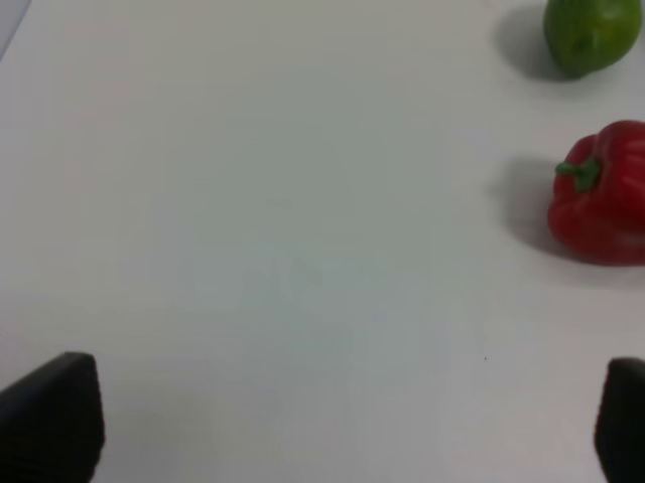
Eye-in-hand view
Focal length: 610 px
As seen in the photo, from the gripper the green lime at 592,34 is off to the right.
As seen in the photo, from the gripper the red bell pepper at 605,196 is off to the right.
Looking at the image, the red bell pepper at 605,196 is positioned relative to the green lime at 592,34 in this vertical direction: down.
